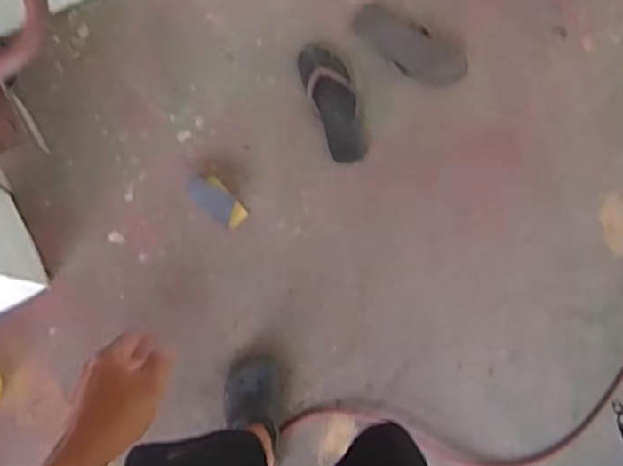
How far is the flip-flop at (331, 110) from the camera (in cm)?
146.1
